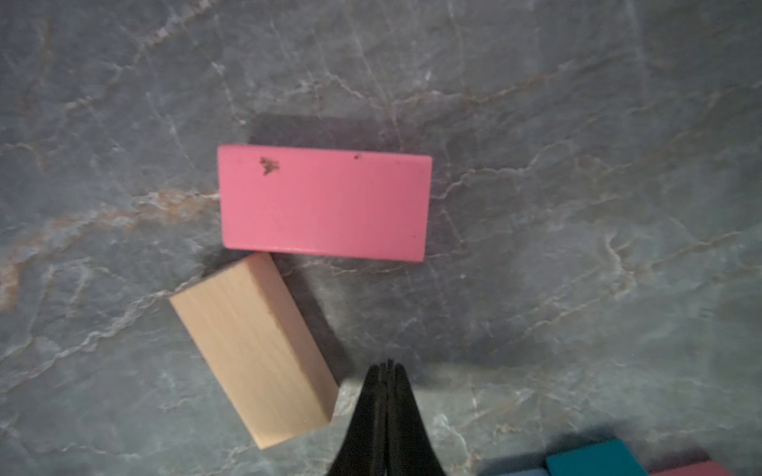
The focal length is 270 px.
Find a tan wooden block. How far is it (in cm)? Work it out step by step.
Position in the image: (239, 314)
Edges: (217, 273), (303, 433)
Span in the image = √((303 − 217)² + (433 − 273)²) = 182 px
Physical span ≈ 5.8 cm
Depth = focal length × physical span ÷ span in the image = 270 × 5.8 ÷ 182 = 8.6 cm
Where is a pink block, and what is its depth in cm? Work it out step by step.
Position in the image: (303, 200)
Edges: (220, 195), (427, 209)
Span in the image = √((427 − 220)² + (209 − 195)²) = 207 px
Physical span ≈ 6.0 cm
Depth = focal length × physical span ÷ span in the image = 270 × 6.0 ÷ 207 = 7.8 cm
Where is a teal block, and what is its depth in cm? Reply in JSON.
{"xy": [607, 458], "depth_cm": 9.9}
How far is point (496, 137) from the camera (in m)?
0.09
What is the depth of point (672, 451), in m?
0.10
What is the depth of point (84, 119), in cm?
8.8
